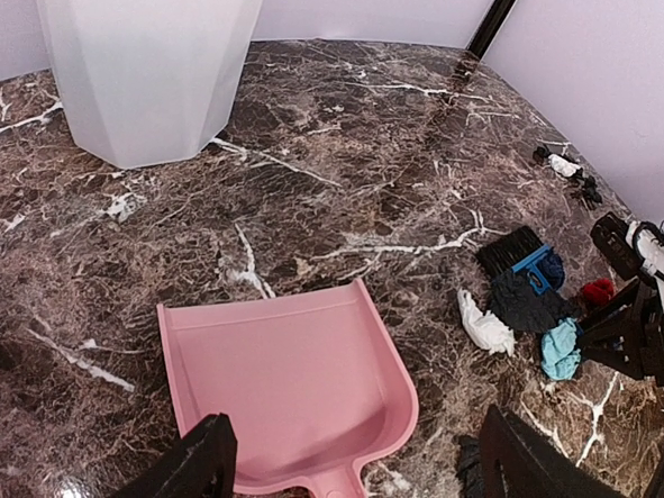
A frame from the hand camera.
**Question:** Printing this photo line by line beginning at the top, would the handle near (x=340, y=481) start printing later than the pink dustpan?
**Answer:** yes

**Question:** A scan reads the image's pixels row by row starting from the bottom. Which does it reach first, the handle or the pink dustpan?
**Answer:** the handle

